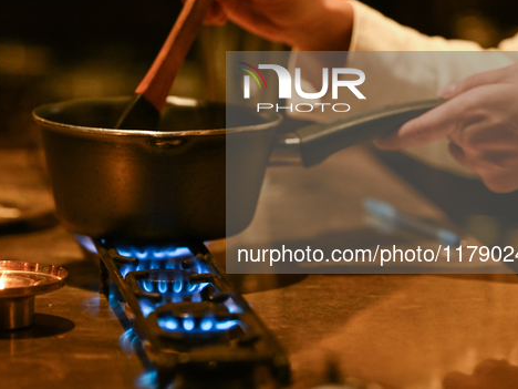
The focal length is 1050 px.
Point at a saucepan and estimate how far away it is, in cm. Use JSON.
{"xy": [183, 163], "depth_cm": 74.1}
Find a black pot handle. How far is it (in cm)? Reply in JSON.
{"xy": [355, 129], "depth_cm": 81.3}
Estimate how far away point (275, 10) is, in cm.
103.3
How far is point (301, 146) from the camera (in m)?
0.800
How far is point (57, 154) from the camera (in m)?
0.769
